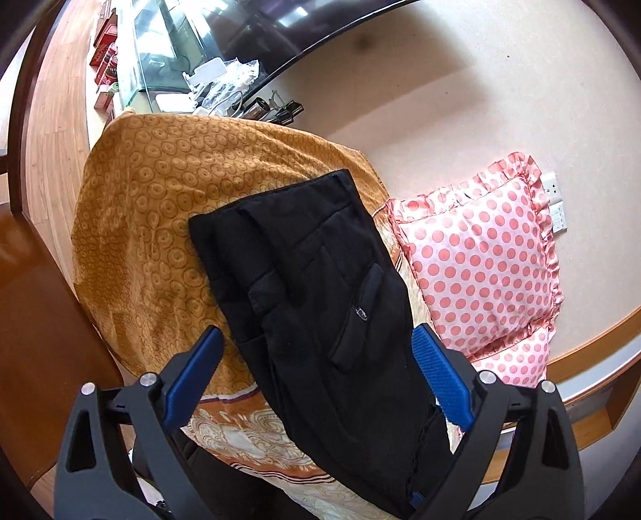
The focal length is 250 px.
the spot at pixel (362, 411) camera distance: 6.4 inches
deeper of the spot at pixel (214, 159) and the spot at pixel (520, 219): the spot at pixel (520, 219)
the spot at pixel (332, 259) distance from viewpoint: 7.1 inches
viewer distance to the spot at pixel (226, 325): 4.5 inches
